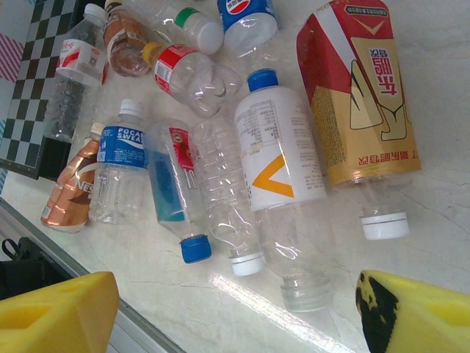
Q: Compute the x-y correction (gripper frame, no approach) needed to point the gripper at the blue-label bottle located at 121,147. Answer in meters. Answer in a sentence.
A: To line the gripper up with the blue-label bottle located at 121,147 in its own frame, it should move 0.14 meters left and 0.05 meters down.
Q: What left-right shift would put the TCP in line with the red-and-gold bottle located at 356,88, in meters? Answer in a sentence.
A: The sideways correction needed to align the end effector with the red-and-gold bottle located at 356,88 is 0.09 meters right.
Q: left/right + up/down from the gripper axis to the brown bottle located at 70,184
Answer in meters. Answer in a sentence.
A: The sideways and vertical offset from the gripper's axis to the brown bottle located at 70,184 is 0.23 meters left and 0.11 meters down.
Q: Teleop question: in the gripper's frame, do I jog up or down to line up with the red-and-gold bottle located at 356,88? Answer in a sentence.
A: For pointing at the red-and-gold bottle located at 356,88, the required vertical shift in gripper coordinates is up.
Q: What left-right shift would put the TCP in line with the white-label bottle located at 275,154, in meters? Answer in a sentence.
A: The sideways correction needed to align the end effector with the white-label bottle located at 275,154 is 0.03 meters right.
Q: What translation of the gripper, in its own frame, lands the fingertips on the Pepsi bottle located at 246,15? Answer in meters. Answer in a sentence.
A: The fingertips will meet the Pepsi bottle located at 246,15 after a gripper-frame move of 0.01 meters right, 0.09 meters up and 0.26 meters forward.
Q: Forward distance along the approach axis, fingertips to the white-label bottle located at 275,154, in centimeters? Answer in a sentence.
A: Only counting the approach direction, the white-label bottle located at 275,154 is forward of the fingertip plane by 15 centimeters.
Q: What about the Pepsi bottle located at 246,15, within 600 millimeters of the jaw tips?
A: Yes
